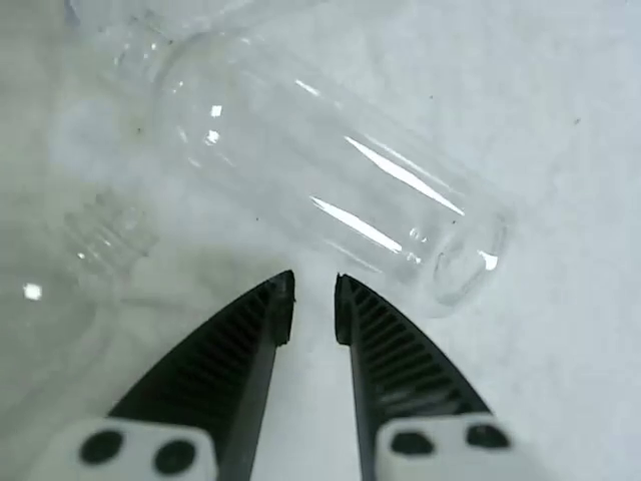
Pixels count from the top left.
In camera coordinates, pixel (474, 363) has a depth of 16 centimeters.
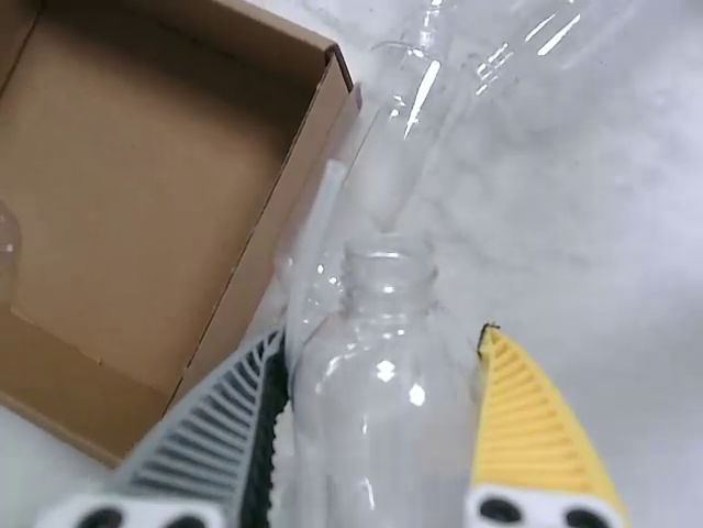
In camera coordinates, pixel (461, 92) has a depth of 20 centimeters.
